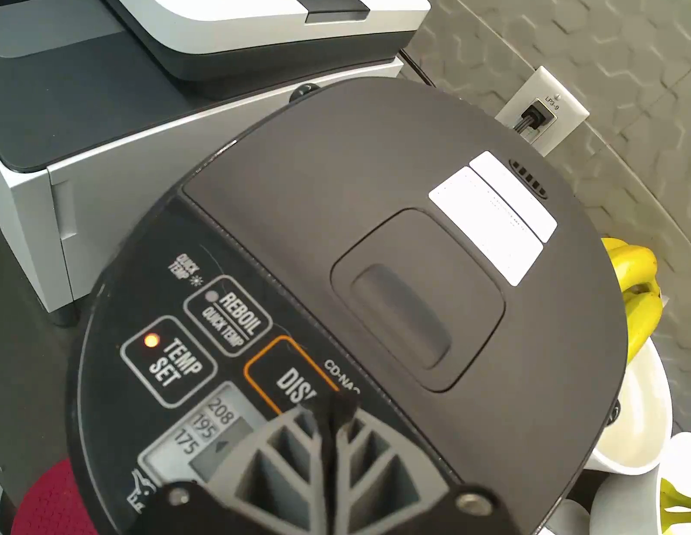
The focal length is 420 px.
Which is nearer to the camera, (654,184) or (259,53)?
(259,53)

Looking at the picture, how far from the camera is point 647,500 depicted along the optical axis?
1.171ft

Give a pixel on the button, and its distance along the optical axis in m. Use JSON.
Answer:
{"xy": [290, 376], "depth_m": 0.118}

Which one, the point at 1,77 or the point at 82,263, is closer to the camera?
the point at 1,77

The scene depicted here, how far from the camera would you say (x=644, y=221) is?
44.9cm

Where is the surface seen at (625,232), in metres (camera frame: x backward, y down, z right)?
(-0.467, -0.043, 0.321)

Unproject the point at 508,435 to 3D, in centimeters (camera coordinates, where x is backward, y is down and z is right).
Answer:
(-13.9, 5.7, 5.7)

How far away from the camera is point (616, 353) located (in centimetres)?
19.8

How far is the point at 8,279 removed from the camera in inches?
15.16

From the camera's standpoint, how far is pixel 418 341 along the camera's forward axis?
0.139m

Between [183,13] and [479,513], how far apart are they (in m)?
0.267

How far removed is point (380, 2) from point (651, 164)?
0.322 metres

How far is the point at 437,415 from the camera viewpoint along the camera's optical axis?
13.0cm

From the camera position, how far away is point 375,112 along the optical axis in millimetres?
199

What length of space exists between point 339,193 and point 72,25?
0.950ft

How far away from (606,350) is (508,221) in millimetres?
78

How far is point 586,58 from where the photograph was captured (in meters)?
0.418

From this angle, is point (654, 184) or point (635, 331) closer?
point (635, 331)
